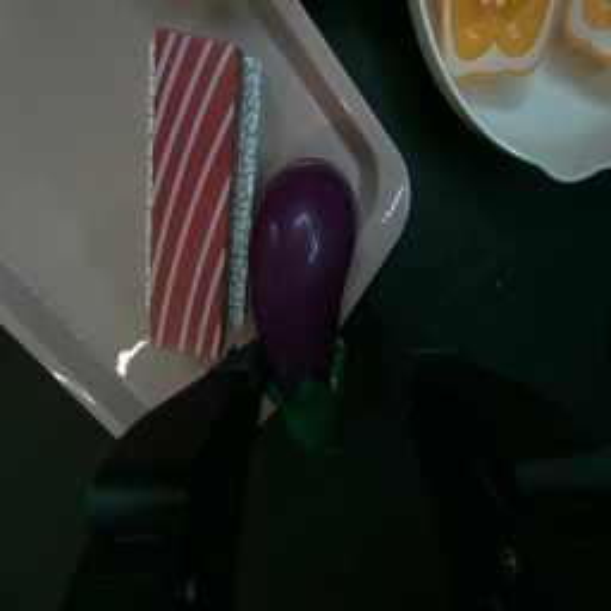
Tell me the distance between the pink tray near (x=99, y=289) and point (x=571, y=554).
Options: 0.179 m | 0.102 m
0.179 m

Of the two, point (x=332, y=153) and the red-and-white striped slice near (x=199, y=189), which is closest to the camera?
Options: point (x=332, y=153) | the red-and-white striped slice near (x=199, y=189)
the red-and-white striped slice near (x=199, y=189)

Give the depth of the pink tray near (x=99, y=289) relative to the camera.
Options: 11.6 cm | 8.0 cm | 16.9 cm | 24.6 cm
16.9 cm

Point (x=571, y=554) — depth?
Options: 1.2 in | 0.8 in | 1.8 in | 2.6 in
2.6 in

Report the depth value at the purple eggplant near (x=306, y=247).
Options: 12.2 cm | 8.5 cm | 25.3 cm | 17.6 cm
12.2 cm

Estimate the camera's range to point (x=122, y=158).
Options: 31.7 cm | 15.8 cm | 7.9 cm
15.8 cm

